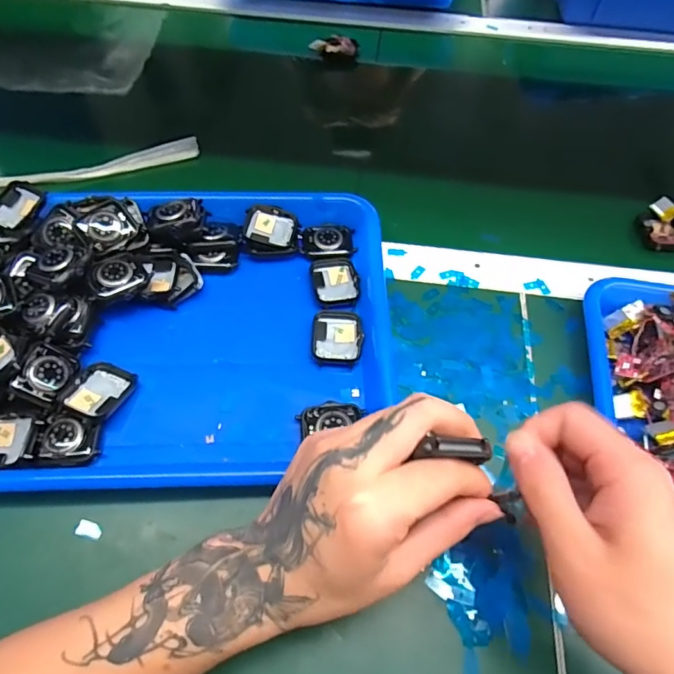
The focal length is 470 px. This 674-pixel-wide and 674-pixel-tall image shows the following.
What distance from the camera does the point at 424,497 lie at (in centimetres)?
19.9

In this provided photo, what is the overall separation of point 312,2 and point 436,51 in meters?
0.18

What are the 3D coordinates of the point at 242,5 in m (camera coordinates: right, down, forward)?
(-0.126, -0.442, 0.633)

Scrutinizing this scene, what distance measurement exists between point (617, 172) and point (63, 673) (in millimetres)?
1339

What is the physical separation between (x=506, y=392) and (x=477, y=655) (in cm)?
16.9

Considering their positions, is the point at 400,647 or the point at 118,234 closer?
the point at 400,647

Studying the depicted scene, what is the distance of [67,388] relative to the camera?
1.078 ft

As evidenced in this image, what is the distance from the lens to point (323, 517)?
0.663 feet

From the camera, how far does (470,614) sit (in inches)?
11.05

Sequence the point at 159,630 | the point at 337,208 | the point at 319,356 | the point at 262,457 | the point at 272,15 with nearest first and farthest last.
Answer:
the point at 159,630
the point at 262,457
the point at 319,356
the point at 337,208
the point at 272,15

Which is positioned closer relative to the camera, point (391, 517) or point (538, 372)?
point (391, 517)

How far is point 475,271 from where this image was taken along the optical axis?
0.41 m

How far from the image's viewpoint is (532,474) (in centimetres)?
22.0

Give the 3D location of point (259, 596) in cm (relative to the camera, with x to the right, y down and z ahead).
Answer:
(-3.5, 11.9, 21.7)

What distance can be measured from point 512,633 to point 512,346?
0.20 meters

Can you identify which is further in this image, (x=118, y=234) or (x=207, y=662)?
(x=118, y=234)

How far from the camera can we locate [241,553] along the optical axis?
0.23m

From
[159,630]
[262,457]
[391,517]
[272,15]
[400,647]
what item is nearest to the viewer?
[391,517]

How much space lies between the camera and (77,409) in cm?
32.1

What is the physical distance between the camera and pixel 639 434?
31.9cm

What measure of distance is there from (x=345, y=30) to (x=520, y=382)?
545 mm

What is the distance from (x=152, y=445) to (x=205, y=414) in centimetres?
4.0

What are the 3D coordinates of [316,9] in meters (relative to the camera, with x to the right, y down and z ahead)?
(-0.027, -0.442, 0.641)
